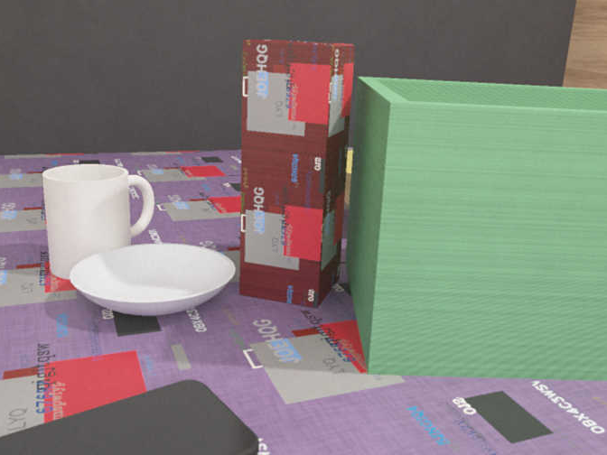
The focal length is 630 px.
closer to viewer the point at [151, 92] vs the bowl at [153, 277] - The bowl at [153, 277].
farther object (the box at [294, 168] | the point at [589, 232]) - The box at [294, 168].
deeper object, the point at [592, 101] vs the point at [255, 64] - The point at [592, 101].
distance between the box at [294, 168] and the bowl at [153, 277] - 6 inches.
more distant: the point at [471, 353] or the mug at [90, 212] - The mug at [90, 212].
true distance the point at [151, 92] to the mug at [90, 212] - 22 inches.
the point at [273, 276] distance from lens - 19 inches.
